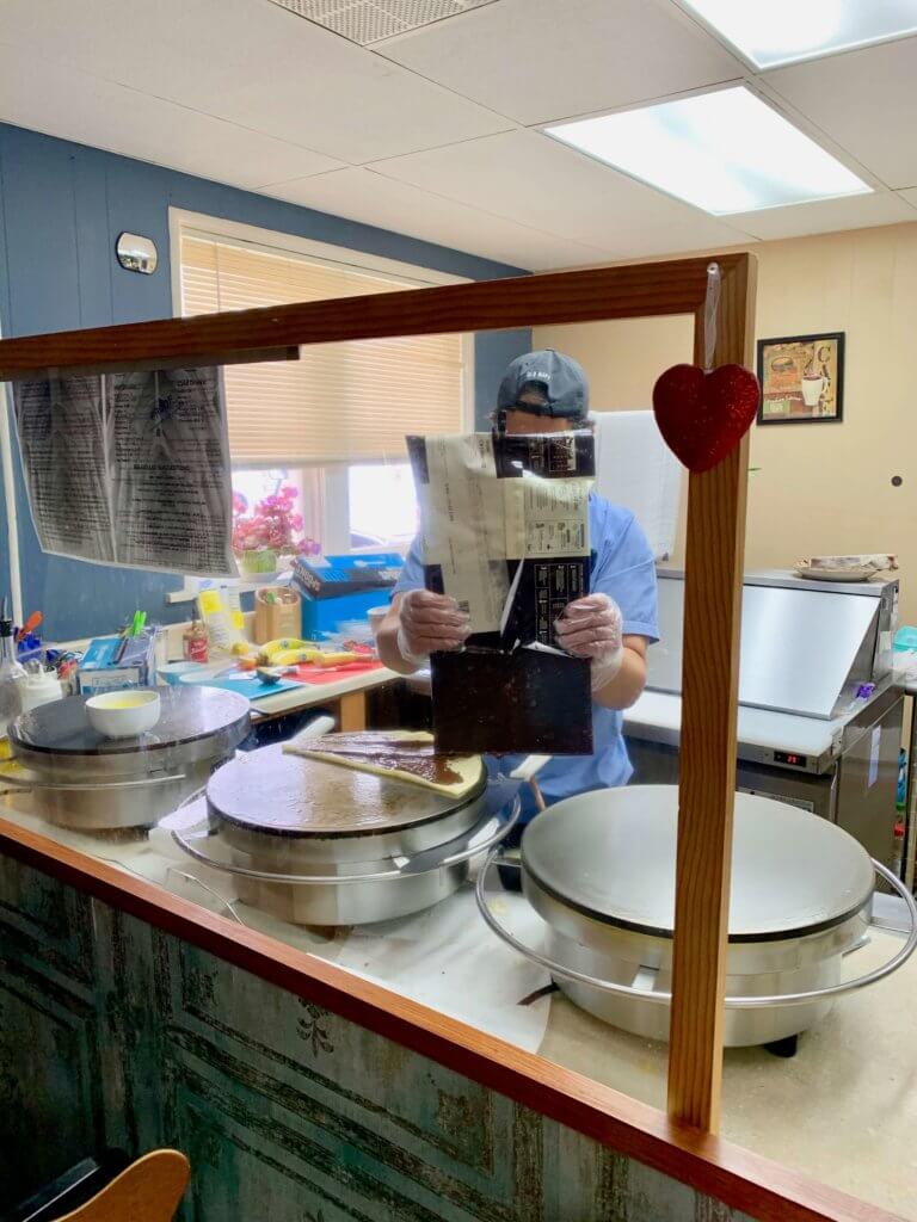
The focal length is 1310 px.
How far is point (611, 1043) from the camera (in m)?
1.581
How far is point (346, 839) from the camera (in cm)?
174.4
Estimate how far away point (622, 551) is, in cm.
159.3
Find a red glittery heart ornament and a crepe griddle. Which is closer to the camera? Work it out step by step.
Red glittery heart ornament: pixel (705, 412), depth ≈ 135.7 cm
Crepe griddle: pixel (321, 797), depth ≈ 185.8 cm
Comparison: 135.7 < 185.8
Closer: red glittery heart ornament
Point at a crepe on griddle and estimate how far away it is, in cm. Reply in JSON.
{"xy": [397, 759], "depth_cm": 192.9}
